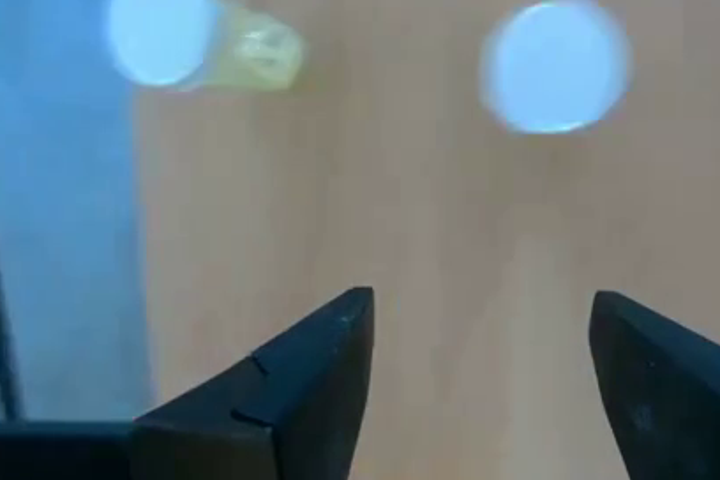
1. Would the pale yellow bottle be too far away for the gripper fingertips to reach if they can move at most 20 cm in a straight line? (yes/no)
No
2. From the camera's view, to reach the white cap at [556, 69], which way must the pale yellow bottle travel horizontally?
Right
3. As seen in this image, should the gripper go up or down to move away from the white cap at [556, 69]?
Down
